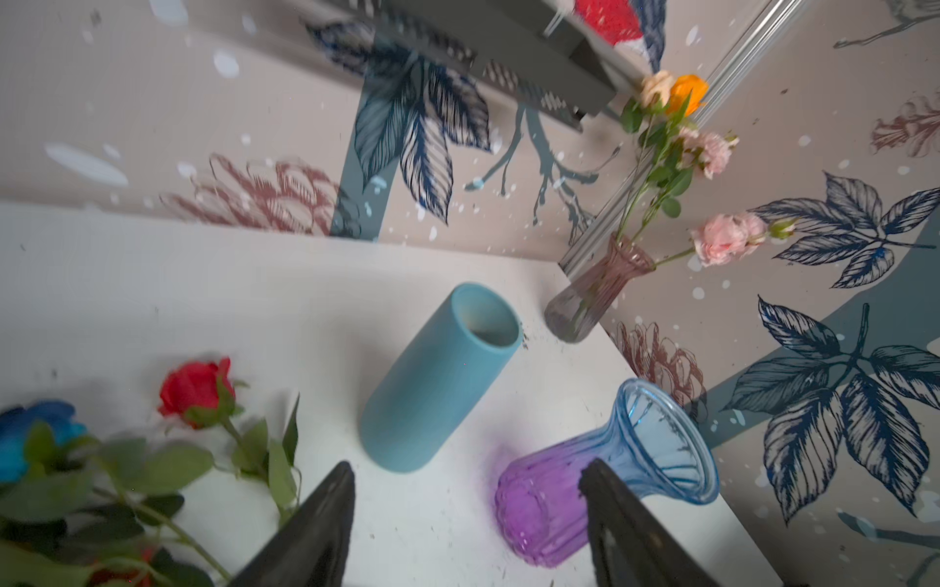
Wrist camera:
Input: How far is it from the fingertips to the blue cylinder vase at x=448, y=365?
Output: I'd put it at 173 millimetres.
